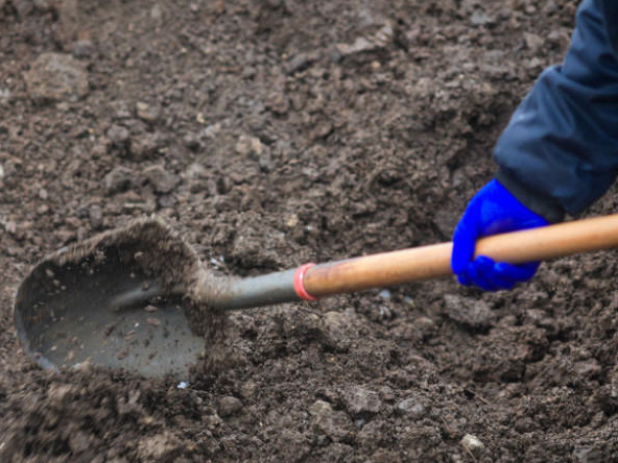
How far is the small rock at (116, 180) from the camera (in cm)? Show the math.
Endpoints: (117, 165), (117, 193)
True span ≈ 11.0 cm
Apparent span = 193 − 165 = 28 px
Focal length ≈ 810 px
Depth = focal length × true span / apparent span = 810 × 11.0 / 28 = 318.2 cm
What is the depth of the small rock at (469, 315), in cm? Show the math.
Endpoints: (443, 307), (494, 320)
True span ≈ 19.8 cm
Apparent span = √((494 − 443)² + (320 − 307)²) = 53 px
Depth = focal length × true span / apparent span = 810 × 19.8 / 53 = 302.6 cm
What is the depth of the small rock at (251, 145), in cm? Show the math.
Endpoints: (234, 146), (264, 146)
True span ≈ 12.1 cm
Apparent span = 264 − 234 = 30 px
Depth = focal length × true span / apparent span = 810 × 12.1 / 30 = 326.7 cm
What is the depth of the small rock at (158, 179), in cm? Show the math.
Endpoints: (148, 166), (171, 191)
True span ≈ 13.8 cm
Apparent span = √((171 − 148)² + (191 − 166)²) = 34 px
Depth = focal length × true span / apparent span = 810 × 13.8 / 34 = 328.8 cm
